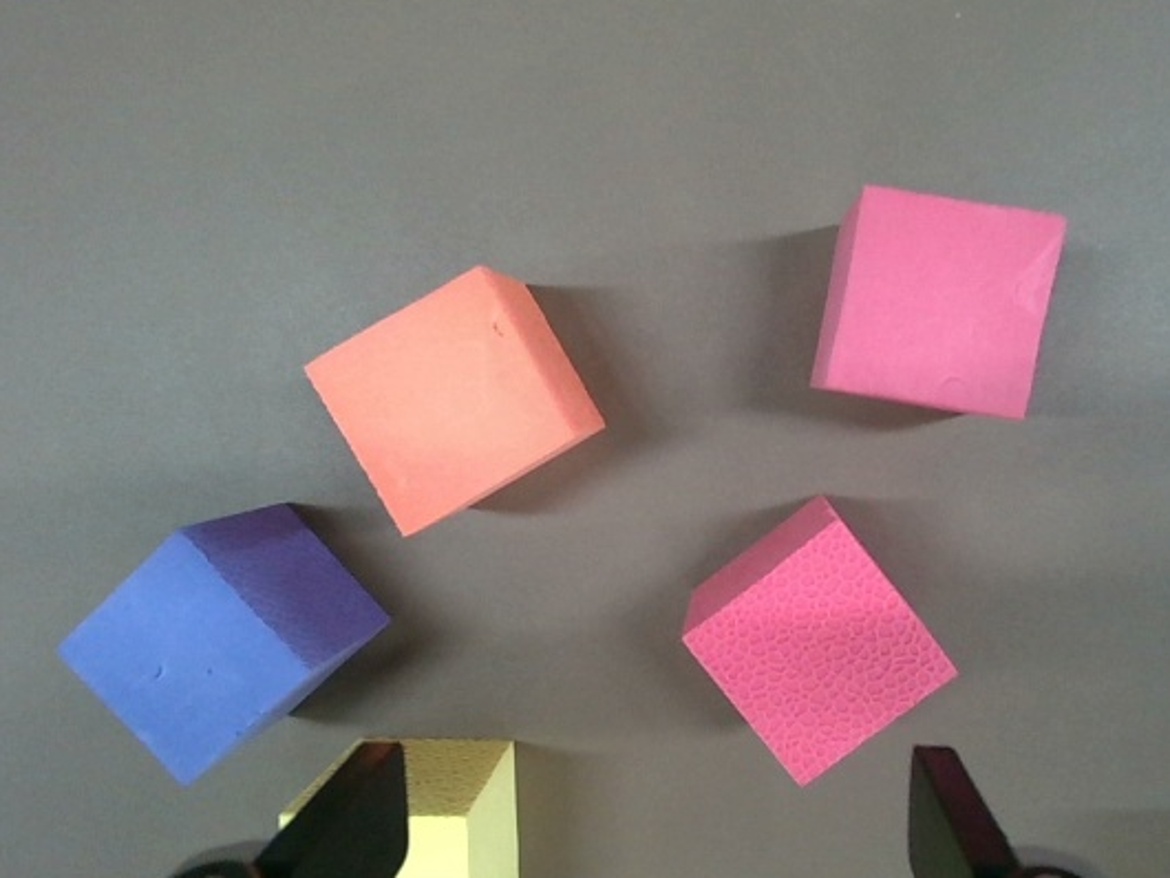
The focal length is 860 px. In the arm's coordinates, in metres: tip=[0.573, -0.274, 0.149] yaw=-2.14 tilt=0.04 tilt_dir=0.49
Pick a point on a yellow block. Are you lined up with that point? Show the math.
Yellow block: at (460, 872)
Going straight down, the gripper lands at: (687, 654)
Error right in the image ≈ -0.073 m
Error up in the image ≈ -0.071 m
Image right, in the arm's axes = (cos(yaw), sin(yaw)) = (cos(-2.14), sin(-2.14)) = (-0.539, -0.842)
Image up, in the arm's axes = (-sin(yaw), cos(yaw)) = (0.842, -0.539)
Move = error right × image right + error up × image up = -0.073 × (-0.539, -0.842) + (-0.071) × (0.842, -0.539) = (-0.020, 0.100) m
Goal = tip + move = (0.573, -0.274) + (-0.020, 0.100) = (0.553, -0.174) m
Length of the move = √((-0.020)² + 0.100²) = 0.102 m
Lined up (within 0.02 m)? 0.102 ≥ 0.02, so no
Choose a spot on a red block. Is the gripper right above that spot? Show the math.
Red block: at (817, 640)
Going straight down, the gripper lands at: (687, 654)
Error right in the image ≈ 0.039 m
Error up in the image ≈ 0.004 m
Image right, in the arm's axes = (cos(yaw), sin(yaw)) = (cos(-2.14), sin(-2.14)) = (-0.539, -0.842)
Image up, in the arm's axes = (-sin(yaw), cos(yaw)) = (0.842, -0.539)
Move = error right × image right + error up × image up = 0.039 × (-0.539, -0.842) + 0.004 × (0.842, -0.539) = (-0.018, -0.035) m
Goal = tip + move = (0.573, -0.274) + (-0.018, -0.035) = (0.555, -0.309) m
Length of the move = √((-0.018)² + (-0.035)²) = 0.039 m
Lined up (within 0.02 m)? 0.039 ≥ 0.02, so no
